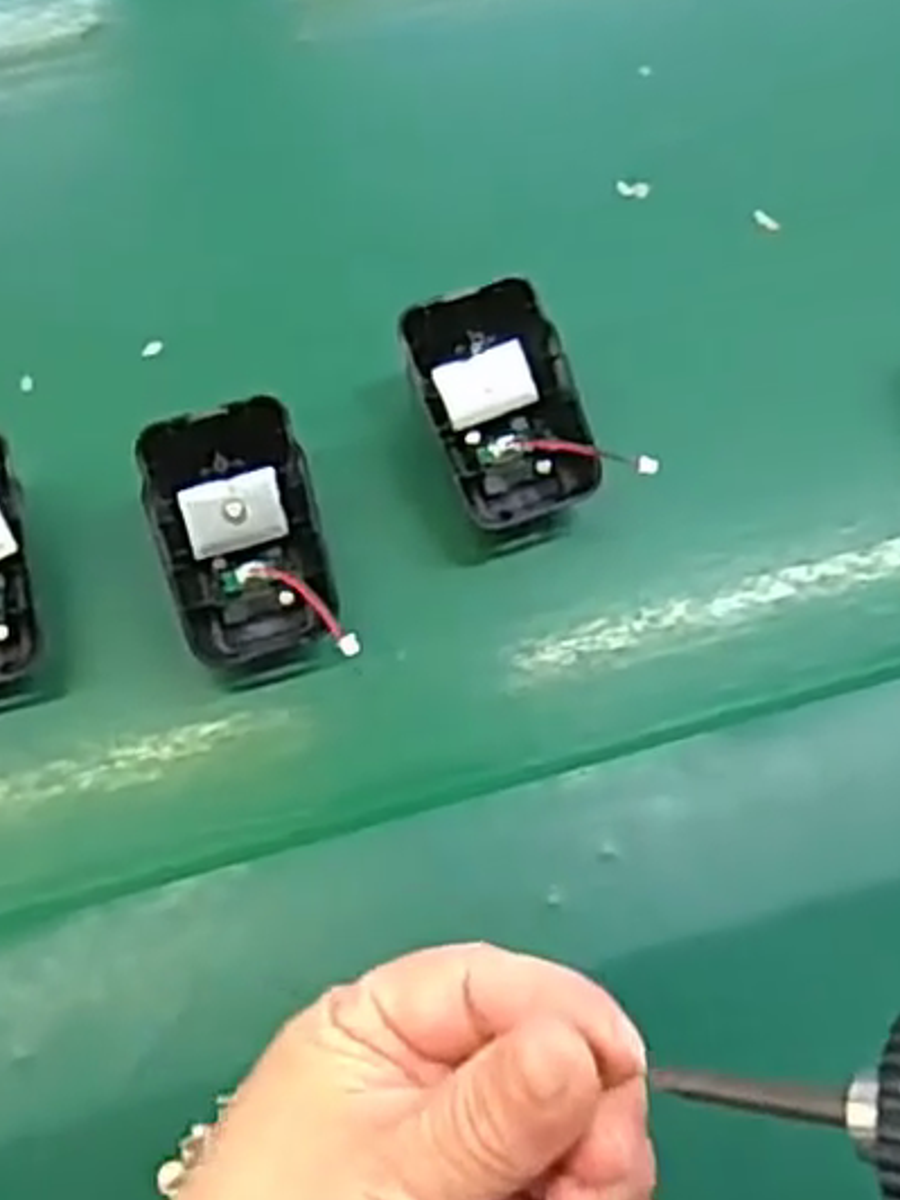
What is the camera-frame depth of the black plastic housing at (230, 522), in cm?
38.1
